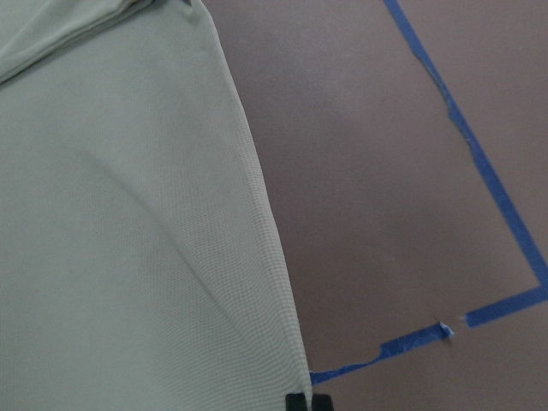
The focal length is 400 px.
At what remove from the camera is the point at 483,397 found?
253 mm

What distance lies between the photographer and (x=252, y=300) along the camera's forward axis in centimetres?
22.9

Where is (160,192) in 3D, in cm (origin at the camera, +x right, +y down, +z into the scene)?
(-9.6, -1.0, 33.1)

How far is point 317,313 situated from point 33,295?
0.779 feet

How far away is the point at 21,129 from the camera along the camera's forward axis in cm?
38.0

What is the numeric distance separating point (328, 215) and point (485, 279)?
0.116m

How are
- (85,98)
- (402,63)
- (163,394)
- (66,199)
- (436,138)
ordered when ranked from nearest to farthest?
(163,394)
(436,138)
(402,63)
(66,199)
(85,98)

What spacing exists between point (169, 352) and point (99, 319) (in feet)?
0.223

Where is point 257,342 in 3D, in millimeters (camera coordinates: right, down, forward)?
(-9, 73, 211)

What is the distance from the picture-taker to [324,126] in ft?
1.067

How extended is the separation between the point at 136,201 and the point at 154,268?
0.199 feet

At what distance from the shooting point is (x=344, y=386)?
10.61 inches

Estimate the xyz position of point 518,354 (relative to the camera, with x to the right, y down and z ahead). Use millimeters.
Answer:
(158, 97, 256)

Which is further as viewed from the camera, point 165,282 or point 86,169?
point 86,169

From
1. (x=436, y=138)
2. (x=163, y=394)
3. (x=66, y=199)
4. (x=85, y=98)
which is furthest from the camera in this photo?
(x=85, y=98)

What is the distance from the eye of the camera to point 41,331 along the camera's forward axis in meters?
0.322

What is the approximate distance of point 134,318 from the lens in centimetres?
30.8

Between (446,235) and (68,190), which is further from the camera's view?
(68,190)

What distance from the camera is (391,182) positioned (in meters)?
0.302

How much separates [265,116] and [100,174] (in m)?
0.155

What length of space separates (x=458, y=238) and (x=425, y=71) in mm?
138

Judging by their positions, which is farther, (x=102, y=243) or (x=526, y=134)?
(x=102, y=243)

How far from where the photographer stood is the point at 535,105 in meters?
0.296
